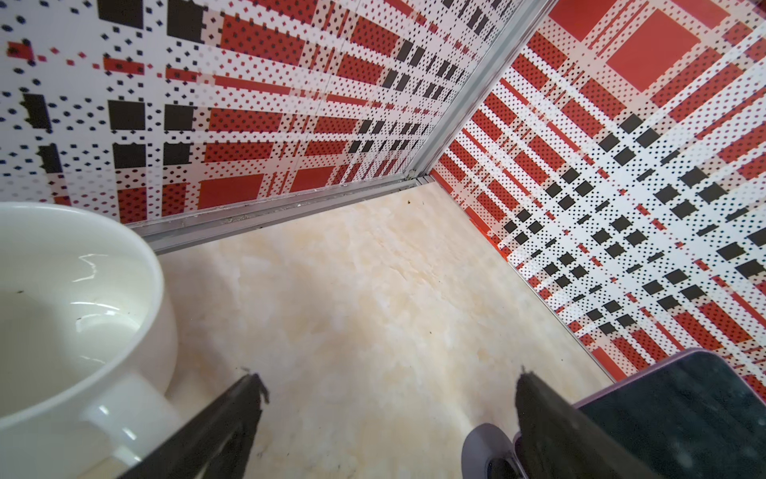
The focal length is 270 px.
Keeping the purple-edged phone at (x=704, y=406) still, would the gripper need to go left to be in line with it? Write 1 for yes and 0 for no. 0
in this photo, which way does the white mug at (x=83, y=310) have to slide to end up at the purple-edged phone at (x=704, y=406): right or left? Right.
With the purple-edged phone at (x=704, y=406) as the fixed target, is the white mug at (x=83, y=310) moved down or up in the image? Down.
